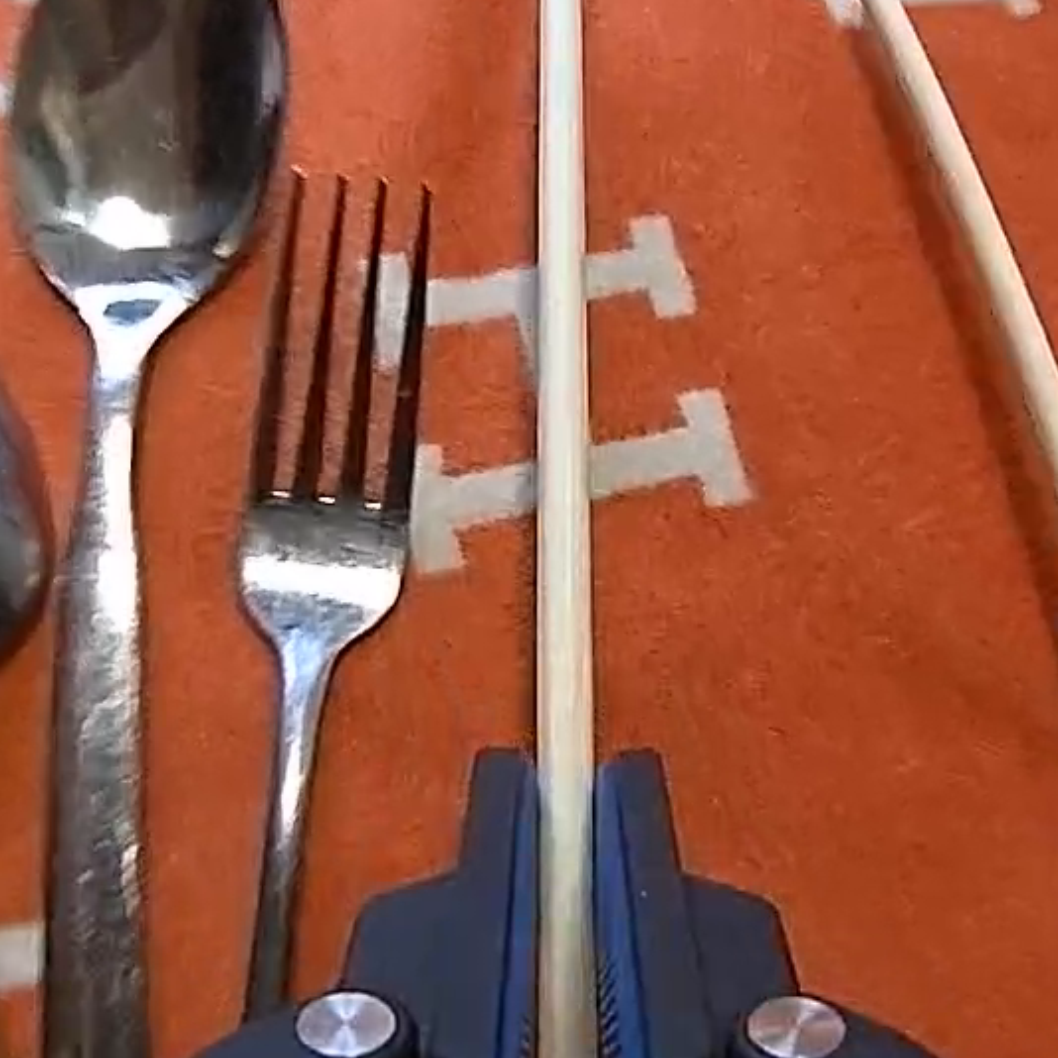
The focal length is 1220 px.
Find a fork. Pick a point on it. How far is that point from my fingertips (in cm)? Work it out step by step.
Where the fingertips would meet: at (536, 801), depth ≈ 13.1 cm
Fork: at (321, 549), depth ≈ 14.8 cm
Ahead = object depth - fingertip depth = 14.8 - 13.1 = 1.7 cm
Right of the fingertips ≈ -2.6 cm
Down from the fingertips ≈ -2.7 cm
Distance = √(ahead² + right² + down²) = √(1.7² + (-2.6)² + (-2.7)²) = 4.1 cm
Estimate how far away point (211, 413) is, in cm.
15.3
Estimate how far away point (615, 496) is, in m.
0.157
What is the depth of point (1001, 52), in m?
0.199
